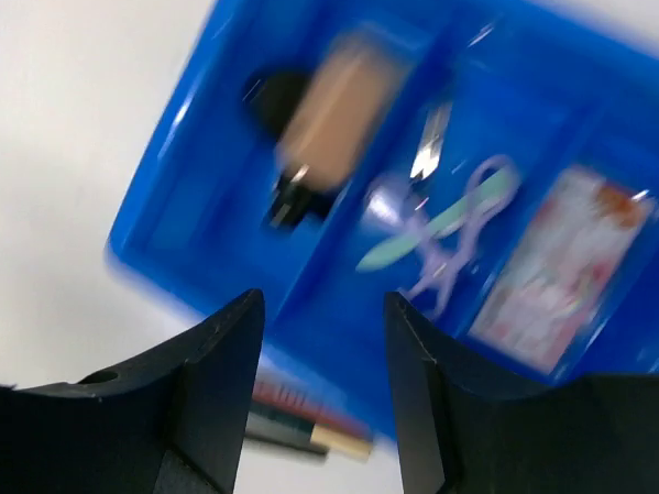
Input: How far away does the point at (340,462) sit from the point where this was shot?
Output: 0.292m.
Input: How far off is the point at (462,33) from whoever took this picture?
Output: 0.211m.
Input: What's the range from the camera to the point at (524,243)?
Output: 0.235m.
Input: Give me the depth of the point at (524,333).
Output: 0.241m.
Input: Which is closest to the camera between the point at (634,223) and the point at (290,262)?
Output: The point at (634,223).
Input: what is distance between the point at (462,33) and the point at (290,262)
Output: 0.164m.
